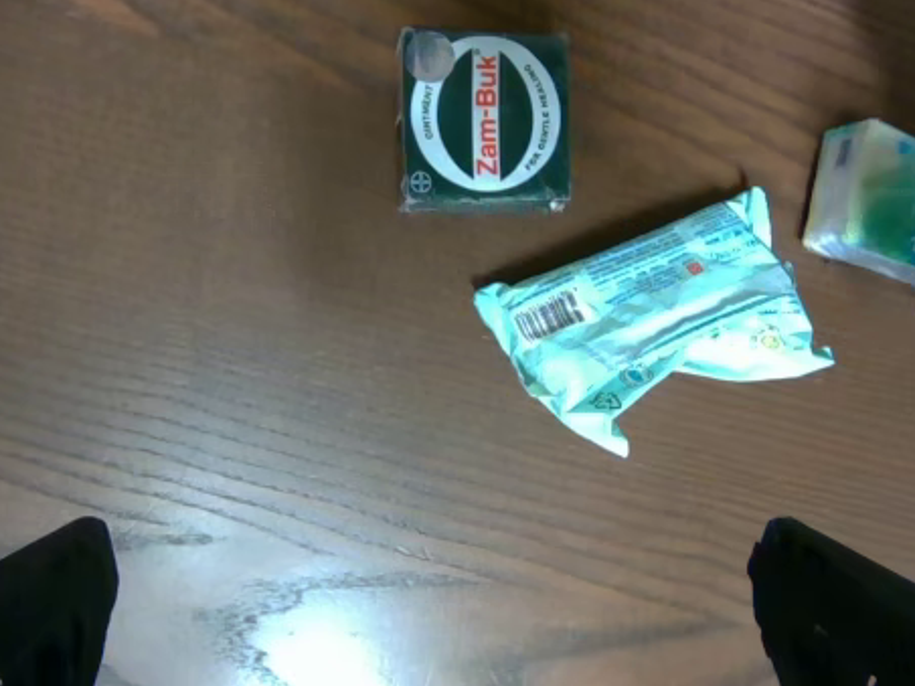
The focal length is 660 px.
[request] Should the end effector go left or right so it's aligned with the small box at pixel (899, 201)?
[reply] Right.
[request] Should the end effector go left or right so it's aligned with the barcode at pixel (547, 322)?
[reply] Right.
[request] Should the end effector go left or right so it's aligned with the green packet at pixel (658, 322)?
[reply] Right.
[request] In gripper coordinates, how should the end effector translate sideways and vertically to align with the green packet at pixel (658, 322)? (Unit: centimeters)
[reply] Right: 8.3 centimeters, down: 3.2 centimeters.
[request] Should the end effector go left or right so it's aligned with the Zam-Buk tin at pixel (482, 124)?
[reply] Right.
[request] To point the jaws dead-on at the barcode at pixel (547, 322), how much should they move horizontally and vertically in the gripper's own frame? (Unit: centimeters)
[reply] Right: 4.3 centimeters, down: 3.4 centimeters.
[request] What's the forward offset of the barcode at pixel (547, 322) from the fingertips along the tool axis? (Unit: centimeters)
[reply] Approx. 14.9 centimeters.
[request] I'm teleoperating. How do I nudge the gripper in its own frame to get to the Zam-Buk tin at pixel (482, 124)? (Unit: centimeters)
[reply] Right: 1.9 centimeters, up: 3.3 centimeters, forward: 17.6 centimeters.
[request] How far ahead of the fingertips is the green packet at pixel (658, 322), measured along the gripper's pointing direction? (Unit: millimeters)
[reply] Approx. 145 millimeters.
